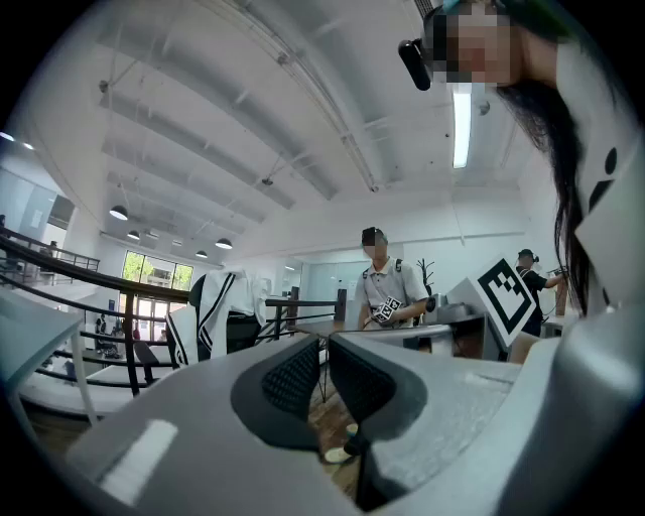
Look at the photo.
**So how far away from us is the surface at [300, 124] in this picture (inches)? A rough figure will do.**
approximately 76 inches

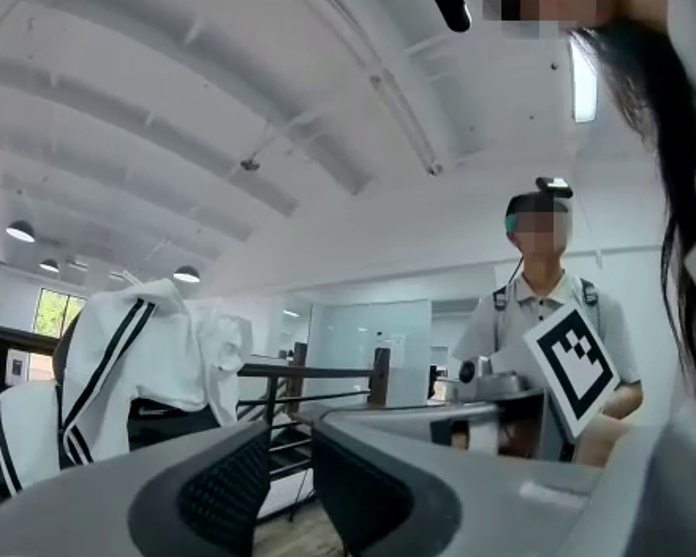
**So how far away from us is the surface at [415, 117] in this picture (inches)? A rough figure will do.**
approximately 88 inches

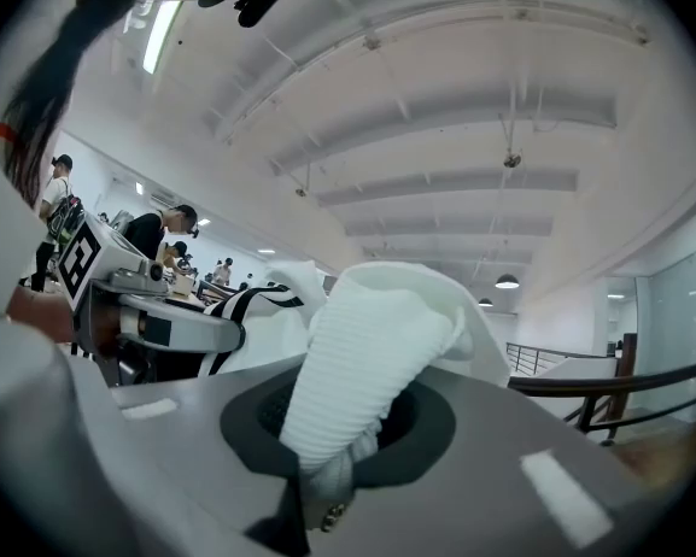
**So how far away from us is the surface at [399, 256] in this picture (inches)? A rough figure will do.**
approximately 214 inches

